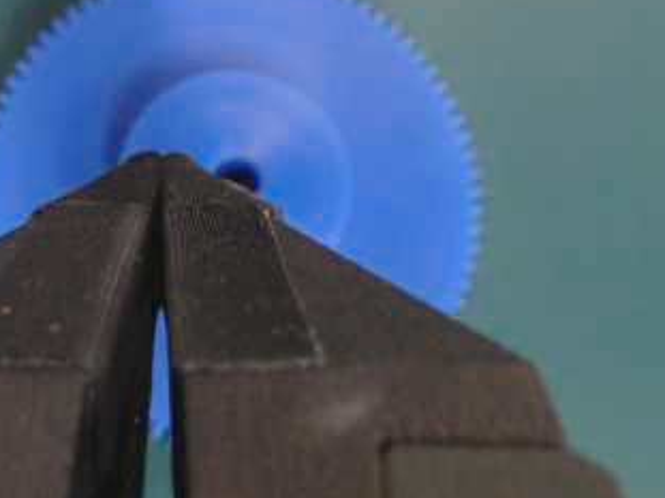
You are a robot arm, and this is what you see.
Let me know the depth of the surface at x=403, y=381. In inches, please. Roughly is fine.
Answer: 4
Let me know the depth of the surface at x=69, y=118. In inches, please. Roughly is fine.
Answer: 13
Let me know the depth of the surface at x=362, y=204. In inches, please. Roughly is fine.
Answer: 13
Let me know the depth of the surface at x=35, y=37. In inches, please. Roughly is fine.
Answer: 14
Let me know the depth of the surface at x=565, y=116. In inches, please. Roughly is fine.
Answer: 14
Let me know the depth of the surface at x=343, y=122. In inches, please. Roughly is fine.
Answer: 13
